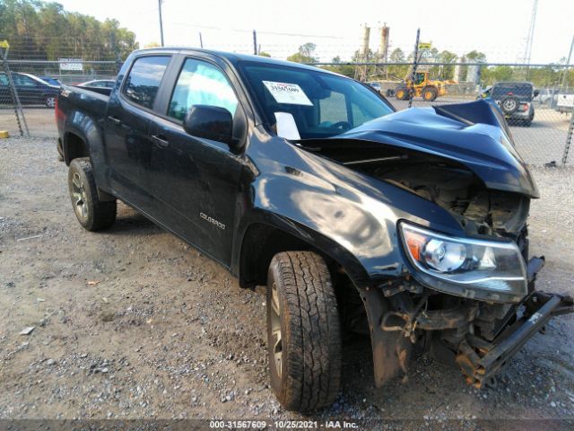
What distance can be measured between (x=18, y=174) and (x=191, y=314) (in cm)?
573

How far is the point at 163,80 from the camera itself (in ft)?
10.8

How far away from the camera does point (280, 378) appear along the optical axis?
2.11 meters

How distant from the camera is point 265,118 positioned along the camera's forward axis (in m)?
2.48

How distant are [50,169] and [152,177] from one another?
17.9 ft

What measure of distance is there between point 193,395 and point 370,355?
1.10 m

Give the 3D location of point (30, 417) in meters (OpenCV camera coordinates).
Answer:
(-1.27, 1.00, 2.09)

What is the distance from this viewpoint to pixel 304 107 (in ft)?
9.32

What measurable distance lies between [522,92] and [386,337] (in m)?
18.2

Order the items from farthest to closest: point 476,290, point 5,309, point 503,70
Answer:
1. point 503,70
2. point 5,309
3. point 476,290

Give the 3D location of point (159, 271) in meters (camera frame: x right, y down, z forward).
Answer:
(-1.11, 0.49, 3.68)

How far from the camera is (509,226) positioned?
1.99 metres

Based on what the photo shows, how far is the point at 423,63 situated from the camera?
8219 mm

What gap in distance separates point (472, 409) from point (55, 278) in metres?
3.20

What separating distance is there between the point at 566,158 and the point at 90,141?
359 inches

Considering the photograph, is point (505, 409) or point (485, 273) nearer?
point (485, 273)

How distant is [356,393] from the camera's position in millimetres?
2322

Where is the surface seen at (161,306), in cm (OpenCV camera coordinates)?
(-92, 67, 312)

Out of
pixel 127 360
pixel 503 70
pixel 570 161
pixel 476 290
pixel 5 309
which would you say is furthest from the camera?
pixel 503 70

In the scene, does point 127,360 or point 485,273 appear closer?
point 485,273

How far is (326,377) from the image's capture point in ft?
6.42

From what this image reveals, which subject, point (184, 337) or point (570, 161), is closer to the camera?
point (184, 337)

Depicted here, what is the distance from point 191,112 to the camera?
230 cm
